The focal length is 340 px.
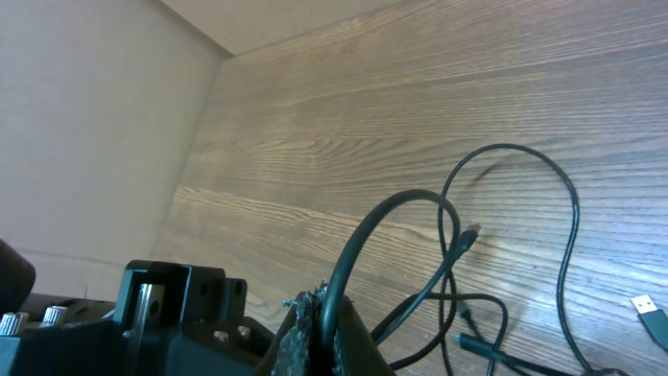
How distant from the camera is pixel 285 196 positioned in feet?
1.982

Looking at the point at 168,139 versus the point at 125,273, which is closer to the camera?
the point at 125,273

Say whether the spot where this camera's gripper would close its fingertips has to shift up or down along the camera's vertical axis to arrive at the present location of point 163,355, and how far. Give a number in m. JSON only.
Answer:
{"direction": "down", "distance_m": 0.032}

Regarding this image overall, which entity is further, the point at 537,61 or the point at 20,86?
the point at 20,86

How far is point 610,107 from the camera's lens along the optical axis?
1.099 feet

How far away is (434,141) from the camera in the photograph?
448mm

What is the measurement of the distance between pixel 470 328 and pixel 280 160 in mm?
431

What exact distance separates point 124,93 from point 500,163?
832 mm

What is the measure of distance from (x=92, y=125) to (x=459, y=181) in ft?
2.611

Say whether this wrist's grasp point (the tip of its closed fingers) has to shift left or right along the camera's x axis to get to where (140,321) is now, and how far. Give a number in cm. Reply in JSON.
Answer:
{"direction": "left", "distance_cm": 8.1}

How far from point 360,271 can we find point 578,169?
274 millimetres

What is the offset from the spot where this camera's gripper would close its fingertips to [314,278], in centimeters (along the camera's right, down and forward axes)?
(-2.4, 10.2, 40.8)

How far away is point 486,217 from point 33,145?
0.856 metres

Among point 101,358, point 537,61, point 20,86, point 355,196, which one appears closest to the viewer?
point 101,358

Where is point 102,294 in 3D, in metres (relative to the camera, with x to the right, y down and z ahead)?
(-0.541, 0.256, 0.795)

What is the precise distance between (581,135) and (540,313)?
184 millimetres

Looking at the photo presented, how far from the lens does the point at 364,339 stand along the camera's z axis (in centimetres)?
6.6

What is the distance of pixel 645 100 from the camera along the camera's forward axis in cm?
31.9

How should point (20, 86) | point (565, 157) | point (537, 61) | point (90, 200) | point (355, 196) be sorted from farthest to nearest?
point (90, 200) → point (20, 86) → point (355, 196) → point (537, 61) → point (565, 157)

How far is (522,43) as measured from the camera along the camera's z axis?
1.359 feet

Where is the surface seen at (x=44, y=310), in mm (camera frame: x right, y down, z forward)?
(-145, 63, 170)

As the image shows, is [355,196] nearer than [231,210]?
Yes

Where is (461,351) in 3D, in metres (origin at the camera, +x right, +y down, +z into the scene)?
(0.136, 0.172, 0.350)

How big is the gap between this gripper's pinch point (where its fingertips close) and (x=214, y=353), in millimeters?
66

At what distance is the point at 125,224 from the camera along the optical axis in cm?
82.8

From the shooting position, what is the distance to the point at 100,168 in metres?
0.783

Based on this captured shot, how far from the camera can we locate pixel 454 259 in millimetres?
376
